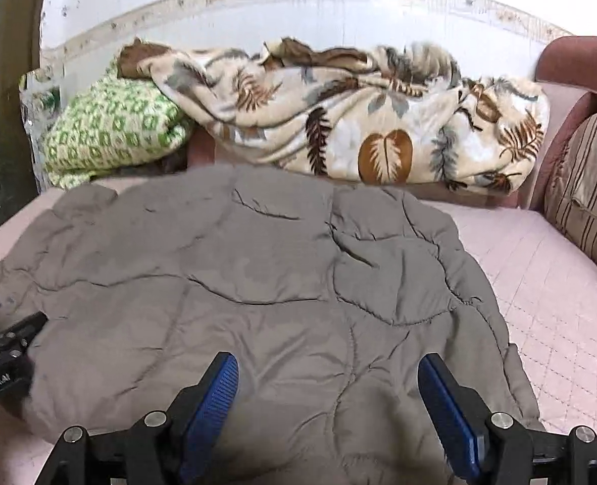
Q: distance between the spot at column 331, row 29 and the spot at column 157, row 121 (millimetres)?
Approximately 543 mm.
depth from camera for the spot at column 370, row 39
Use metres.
Approximately 0.733 m.
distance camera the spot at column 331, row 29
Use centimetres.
Approximately 73.8 cm.
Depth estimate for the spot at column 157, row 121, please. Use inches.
Approximately 22.4 in.
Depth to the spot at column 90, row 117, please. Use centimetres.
Approximately 60.8 cm.
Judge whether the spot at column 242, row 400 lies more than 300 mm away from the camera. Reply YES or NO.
NO.
